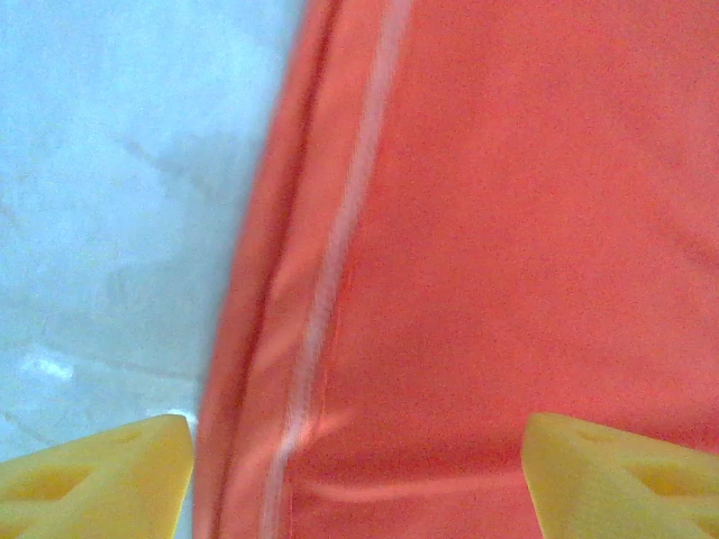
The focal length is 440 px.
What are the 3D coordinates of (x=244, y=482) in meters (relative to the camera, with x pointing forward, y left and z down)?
(0.128, 0.032, 0.062)

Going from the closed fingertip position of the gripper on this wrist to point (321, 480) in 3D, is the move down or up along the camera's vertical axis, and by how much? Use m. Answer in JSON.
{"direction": "down", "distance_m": 0.028}

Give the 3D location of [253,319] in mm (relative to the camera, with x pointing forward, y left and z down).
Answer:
(120, 27, 13)

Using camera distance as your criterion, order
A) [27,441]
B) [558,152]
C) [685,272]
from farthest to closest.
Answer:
[685,272] → [558,152] → [27,441]

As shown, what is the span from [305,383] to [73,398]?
60 mm

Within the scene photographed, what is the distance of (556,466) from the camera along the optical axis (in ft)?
0.262

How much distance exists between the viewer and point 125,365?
114 mm

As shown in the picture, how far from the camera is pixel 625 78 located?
0.136 metres

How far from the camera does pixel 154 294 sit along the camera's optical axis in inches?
4.44

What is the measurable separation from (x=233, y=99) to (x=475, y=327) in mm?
96

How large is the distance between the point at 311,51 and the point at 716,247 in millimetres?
157

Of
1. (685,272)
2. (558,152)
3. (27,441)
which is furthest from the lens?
(685,272)

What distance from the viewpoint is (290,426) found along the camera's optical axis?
129mm

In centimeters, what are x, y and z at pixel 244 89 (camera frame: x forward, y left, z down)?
(10.9, 2.7, -4.5)

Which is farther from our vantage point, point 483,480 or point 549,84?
point 483,480

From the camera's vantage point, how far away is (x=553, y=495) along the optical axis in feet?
0.266

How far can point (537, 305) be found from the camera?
14.3 centimetres

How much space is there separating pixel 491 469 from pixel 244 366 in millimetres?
92

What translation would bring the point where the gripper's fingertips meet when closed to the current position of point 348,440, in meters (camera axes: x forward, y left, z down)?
(0.041, 0.002, 0.016)

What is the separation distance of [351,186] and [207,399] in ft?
0.231

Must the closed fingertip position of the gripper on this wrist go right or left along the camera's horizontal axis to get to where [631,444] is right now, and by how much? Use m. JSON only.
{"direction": "right", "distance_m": 0.047}

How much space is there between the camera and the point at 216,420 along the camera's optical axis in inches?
4.83

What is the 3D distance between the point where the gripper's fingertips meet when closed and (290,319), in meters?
0.041

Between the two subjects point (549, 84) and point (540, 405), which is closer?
point (549, 84)

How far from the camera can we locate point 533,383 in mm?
148

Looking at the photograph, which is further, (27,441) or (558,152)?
(558,152)

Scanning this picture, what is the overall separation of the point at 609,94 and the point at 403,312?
9.3cm
